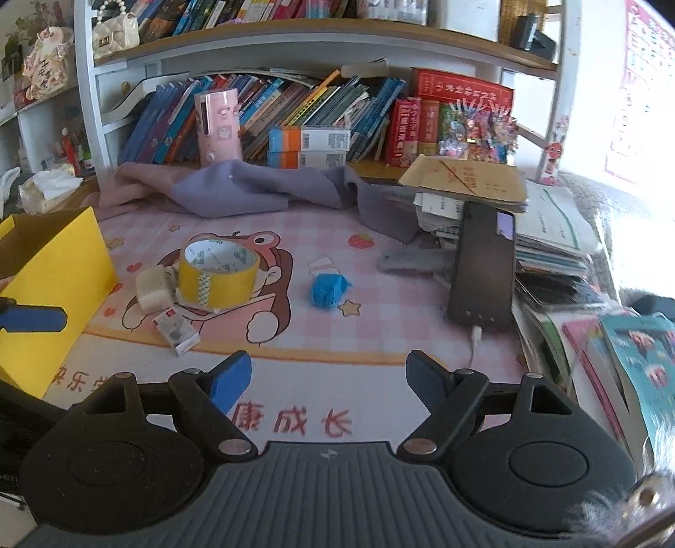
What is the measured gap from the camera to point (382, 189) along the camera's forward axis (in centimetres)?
53.4

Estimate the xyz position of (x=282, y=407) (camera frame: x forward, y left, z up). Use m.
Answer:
(0.250, 0.037, -0.108)

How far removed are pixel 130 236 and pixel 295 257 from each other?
298 millimetres

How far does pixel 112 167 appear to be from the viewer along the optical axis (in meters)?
0.570

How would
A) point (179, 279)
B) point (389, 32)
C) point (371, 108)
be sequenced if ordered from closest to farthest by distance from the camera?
1. point (179, 279)
2. point (389, 32)
3. point (371, 108)

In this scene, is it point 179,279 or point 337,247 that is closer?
point 179,279

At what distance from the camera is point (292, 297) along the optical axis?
0.356m

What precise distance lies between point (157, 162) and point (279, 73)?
35.1 cm

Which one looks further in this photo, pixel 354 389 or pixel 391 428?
pixel 354 389

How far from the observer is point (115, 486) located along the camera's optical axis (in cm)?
3.8

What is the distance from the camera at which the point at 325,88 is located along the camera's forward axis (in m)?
0.513

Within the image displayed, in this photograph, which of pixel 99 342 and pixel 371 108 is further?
pixel 371 108

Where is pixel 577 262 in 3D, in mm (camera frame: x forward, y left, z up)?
(357, -373, 27)

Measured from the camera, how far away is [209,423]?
6.4 cm

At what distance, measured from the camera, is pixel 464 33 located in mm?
349

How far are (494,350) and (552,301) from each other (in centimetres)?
11.0

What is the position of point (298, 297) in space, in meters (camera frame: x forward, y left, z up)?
(0.356, 0.031, -0.019)

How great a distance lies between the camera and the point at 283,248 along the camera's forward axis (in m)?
0.432

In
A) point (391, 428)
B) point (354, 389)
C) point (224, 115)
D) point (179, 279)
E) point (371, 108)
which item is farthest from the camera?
point (371, 108)

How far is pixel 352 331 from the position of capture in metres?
0.318

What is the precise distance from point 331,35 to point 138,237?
50.6cm

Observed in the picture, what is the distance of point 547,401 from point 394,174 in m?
0.552

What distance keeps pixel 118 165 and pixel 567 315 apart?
2.989 ft
